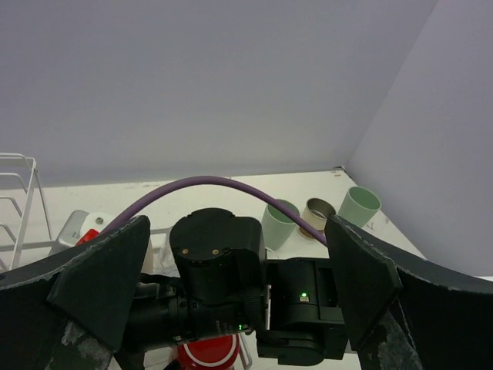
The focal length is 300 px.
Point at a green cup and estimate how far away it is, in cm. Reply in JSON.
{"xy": [360, 206], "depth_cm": 70.5}
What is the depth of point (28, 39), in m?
0.503
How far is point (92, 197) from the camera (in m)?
0.668
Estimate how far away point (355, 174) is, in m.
1.102
